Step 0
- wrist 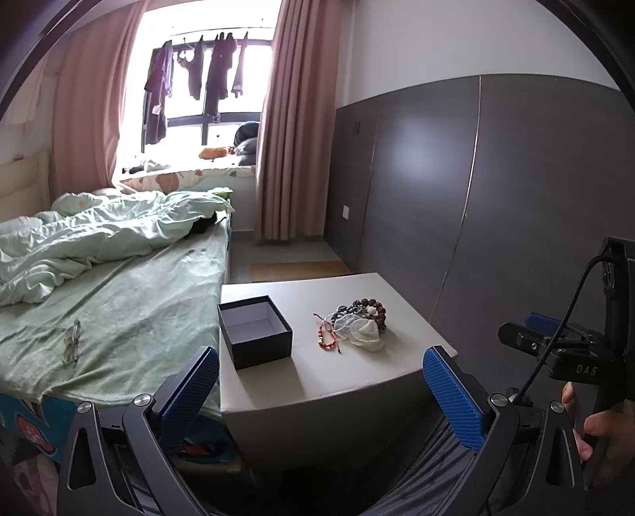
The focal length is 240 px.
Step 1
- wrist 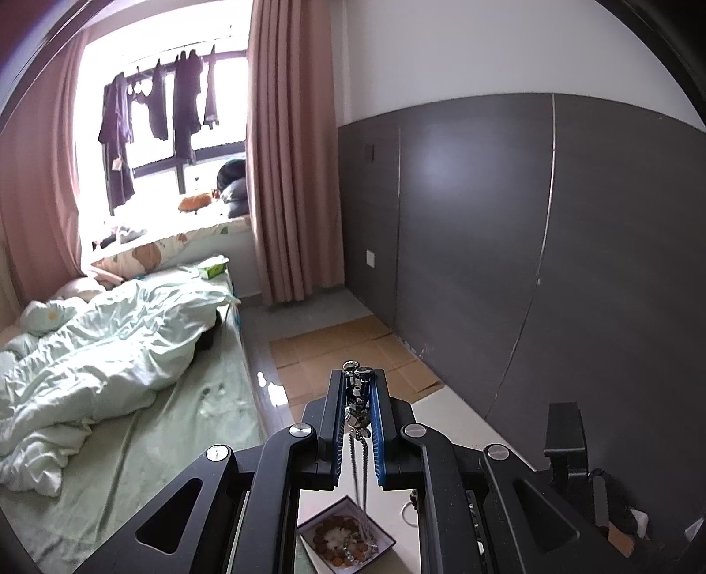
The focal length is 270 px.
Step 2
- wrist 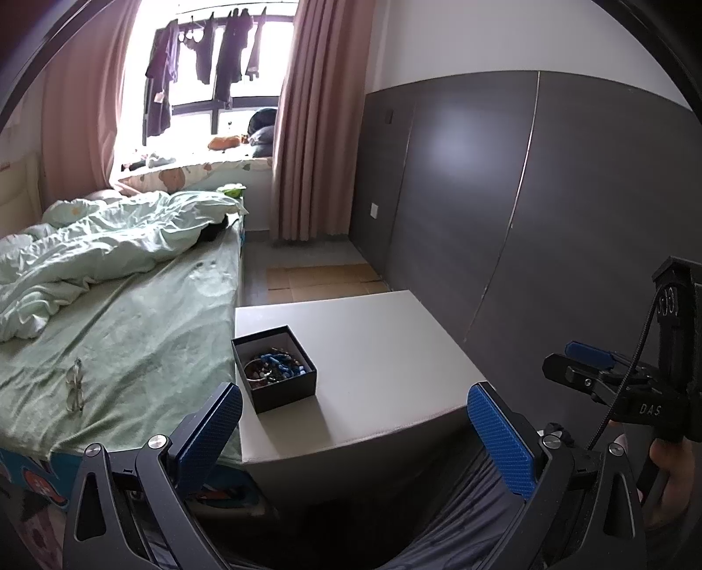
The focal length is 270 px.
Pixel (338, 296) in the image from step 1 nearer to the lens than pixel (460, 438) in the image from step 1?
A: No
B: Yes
A: No
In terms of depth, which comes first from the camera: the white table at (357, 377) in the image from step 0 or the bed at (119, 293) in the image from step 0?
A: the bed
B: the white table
B: the white table
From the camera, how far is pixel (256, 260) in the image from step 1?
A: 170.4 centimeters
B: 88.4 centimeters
A: 170.4 centimeters
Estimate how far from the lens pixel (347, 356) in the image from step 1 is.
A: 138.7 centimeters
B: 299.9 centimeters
A: 138.7 centimeters
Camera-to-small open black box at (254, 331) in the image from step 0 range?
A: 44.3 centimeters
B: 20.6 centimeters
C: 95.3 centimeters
A: 44.3 centimeters
